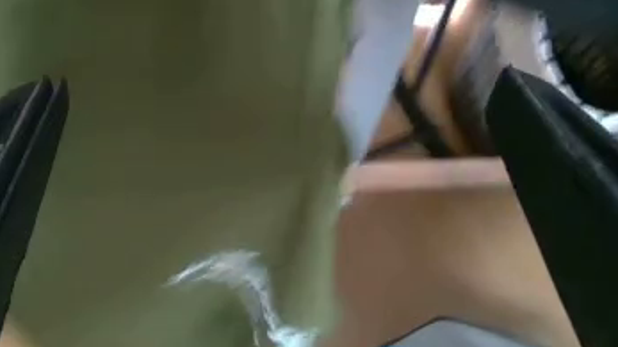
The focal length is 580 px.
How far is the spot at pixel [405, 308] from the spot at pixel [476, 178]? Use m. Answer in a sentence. Between the spot at pixel [405, 308] and the spot at pixel [476, 178], the distance is 0.302 m.
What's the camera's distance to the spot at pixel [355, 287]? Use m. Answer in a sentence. The camera is separated from the spot at pixel [355, 287] by 1.157 m.
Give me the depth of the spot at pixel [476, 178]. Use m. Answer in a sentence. The depth of the spot at pixel [476, 178] is 1.232 m.
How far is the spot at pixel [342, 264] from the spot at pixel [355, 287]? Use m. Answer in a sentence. A string stretched from the spot at pixel [342, 264] to the spot at pixel [355, 287] would measure 0.048 m.
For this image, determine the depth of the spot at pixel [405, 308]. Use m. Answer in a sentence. Relative to the camera, the spot at pixel [405, 308] sits at a depth of 1.147 m.
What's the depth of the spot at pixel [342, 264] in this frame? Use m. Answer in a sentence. The distance from the camera to the spot at pixel [342, 264] is 1.168 m.
